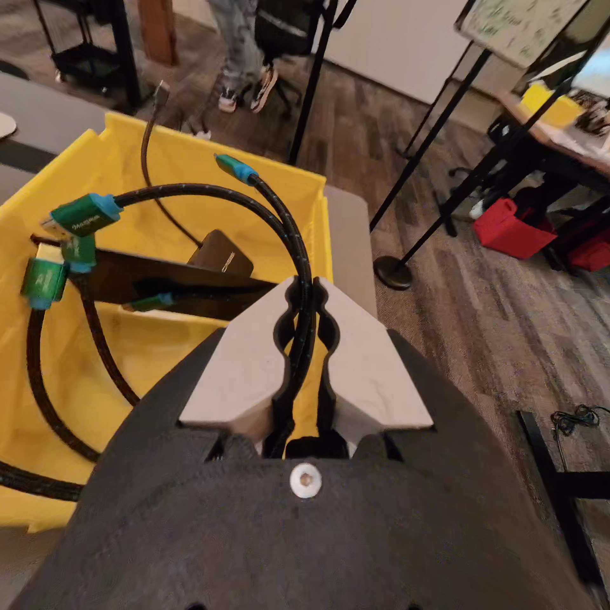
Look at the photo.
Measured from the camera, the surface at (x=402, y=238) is 173 centimeters away.
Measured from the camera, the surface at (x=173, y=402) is 7 centimeters away.
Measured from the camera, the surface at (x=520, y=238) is 188 centimeters away.
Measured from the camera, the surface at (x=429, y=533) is 4 centimeters away.
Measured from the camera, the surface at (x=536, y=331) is 160 centimeters away.
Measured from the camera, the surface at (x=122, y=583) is 4 centimeters away.
